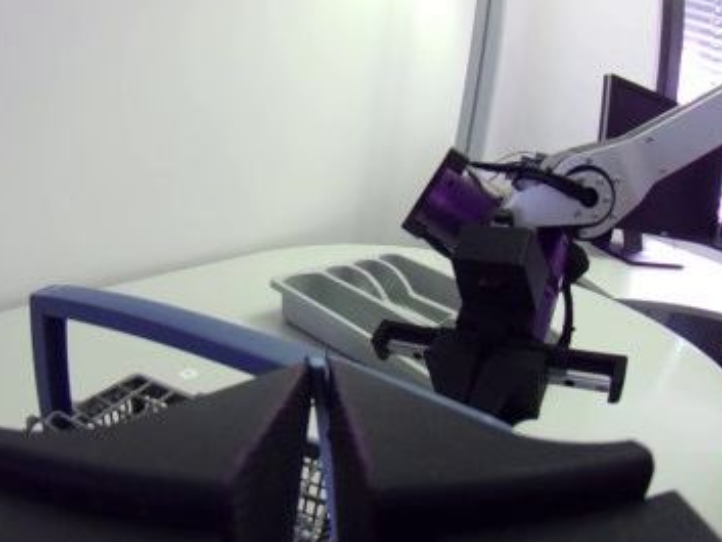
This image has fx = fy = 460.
deeper object, the point at 485,60 vs the point at 19,412	The point at 485,60.
farther item, the point at 117,80 vs the point at 579,518	The point at 117,80.
the point at 346,211 observed depth	1.109 m.
camera depth of the point at 410,195	1.325 m.
lens-to-point at 682,385 distance	0.594 m.
